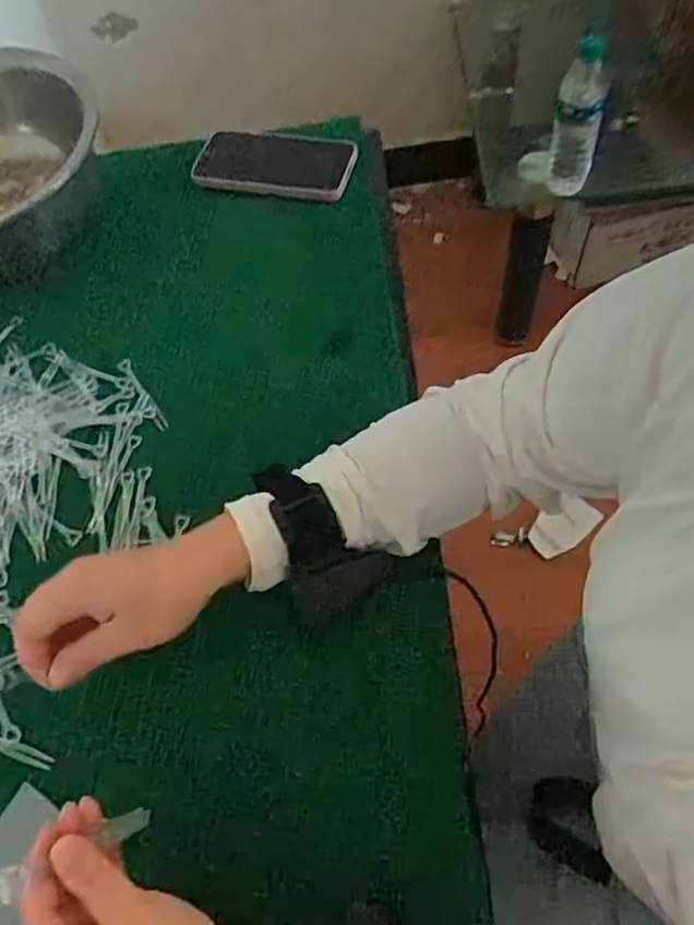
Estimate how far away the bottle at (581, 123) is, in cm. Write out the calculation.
Endpoints: (596, 30), (560, 197)
True size ≈ 26.0 cm
Size in pixels = √((596 − 560)² + (197 − 30)²) = 171 px
Focal length ≈ 660 px
Depth = focal length × true size / size in pixels = 660 × 26.0 / 171 = 100.4 cm
